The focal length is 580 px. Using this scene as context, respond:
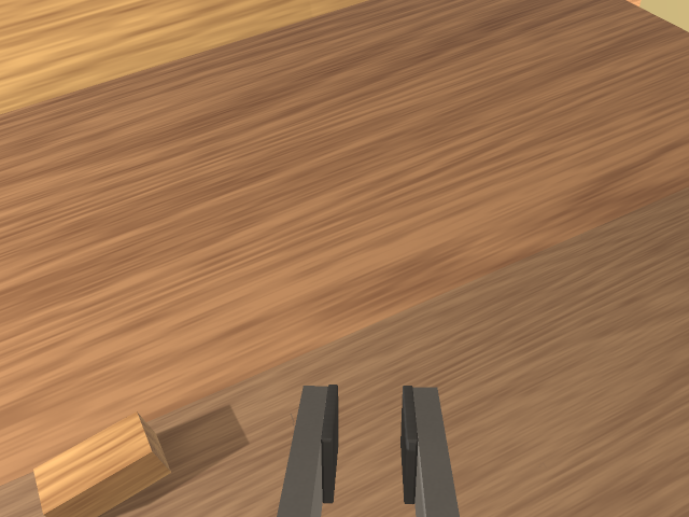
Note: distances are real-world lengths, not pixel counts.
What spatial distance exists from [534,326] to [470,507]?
89 mm

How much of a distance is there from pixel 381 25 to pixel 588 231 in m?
0.277

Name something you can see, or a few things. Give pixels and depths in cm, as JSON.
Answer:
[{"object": "block", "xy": [101, 471], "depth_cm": 22.7}]

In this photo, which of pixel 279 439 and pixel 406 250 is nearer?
pixel 279 439

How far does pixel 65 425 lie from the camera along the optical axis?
26.8cm

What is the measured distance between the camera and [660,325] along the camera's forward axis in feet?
0.836

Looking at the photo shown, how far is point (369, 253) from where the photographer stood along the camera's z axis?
0.312 meters

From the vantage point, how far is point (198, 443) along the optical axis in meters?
0.251

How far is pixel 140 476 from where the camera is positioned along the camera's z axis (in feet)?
0.771

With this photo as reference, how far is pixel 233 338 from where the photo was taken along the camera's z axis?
0.287m

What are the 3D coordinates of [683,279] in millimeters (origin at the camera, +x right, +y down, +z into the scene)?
(164, 10, 270)

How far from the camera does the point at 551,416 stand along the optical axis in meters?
0.235

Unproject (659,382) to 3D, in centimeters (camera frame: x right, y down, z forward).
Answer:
(13.3, 5.3, 23.7)

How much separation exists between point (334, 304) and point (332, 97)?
0.622ft

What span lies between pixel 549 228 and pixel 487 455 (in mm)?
133

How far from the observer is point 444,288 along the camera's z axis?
11.37 inches
